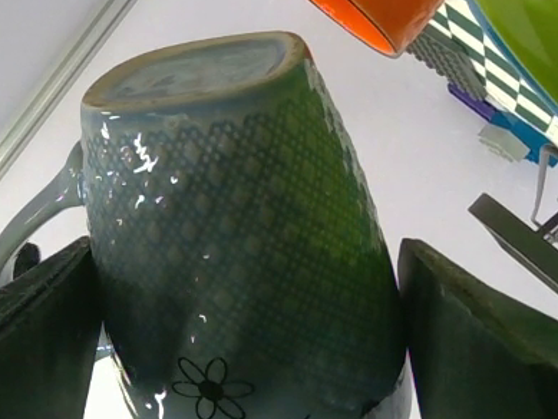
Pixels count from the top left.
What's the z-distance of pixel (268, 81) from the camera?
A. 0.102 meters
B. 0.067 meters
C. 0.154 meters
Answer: A.
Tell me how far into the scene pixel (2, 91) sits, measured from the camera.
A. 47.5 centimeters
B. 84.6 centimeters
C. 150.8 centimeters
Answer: B.
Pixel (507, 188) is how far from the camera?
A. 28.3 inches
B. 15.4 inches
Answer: A.
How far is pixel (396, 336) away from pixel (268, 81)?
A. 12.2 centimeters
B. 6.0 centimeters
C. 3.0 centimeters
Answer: B.
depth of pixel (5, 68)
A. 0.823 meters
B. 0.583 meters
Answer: A.
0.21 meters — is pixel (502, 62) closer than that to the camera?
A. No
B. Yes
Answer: A.
